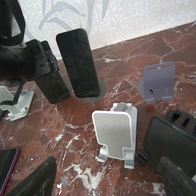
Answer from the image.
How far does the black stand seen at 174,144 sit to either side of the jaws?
Right by 8.6 cm.

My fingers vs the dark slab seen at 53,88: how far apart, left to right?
Left by 15.5 cm.

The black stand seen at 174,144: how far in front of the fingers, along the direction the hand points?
Around 3.6 cm.

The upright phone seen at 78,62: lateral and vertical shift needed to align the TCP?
Left by 6.1 cm; up by 4.3 cm.

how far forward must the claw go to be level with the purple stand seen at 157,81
Around 15.6 cm.

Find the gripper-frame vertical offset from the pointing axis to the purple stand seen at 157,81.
Up by 1.5 cm.

